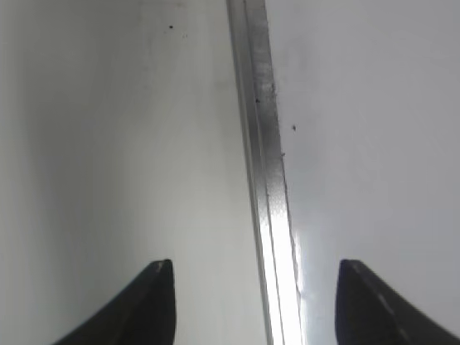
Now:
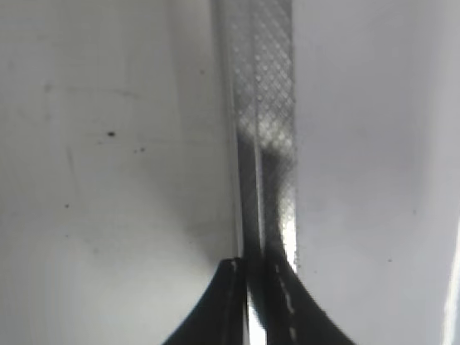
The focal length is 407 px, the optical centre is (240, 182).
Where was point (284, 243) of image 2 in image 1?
[273, 76]
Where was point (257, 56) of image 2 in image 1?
out of view
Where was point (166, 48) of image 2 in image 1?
out of view
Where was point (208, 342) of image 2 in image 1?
on the gripper
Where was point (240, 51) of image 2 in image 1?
out of view
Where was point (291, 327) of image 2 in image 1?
on the gripper
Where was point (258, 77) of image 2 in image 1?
out of view
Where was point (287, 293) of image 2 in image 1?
on the gripper
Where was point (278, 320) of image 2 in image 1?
on the gripper
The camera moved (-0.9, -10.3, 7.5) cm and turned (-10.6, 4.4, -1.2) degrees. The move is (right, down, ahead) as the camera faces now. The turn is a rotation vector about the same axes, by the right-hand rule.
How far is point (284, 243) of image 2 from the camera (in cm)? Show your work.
Same point in image 1: (273, 76)
Lens distortion: small
Corrected for the turn = (273, 76) rotated by (10.6, -4.4, 1.2) degrees = (246, -9)
Shift in y = -9 - 243 = -252 px
Pixels from centre = -9 - 182 = -191 px
Depth = (focal length * move down - pixels from centre * move ahead) / shift = (407 * (-10.3) - (-191) * 7.5) / (-252) = (-4192.1 - (-1432.5)) / (-252) = -2759.6 / (-252) = 11.0 cm
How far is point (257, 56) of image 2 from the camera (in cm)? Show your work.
Same point in image 1: out of view, so can't triangulate
Estimated depth: about 9.6 cm
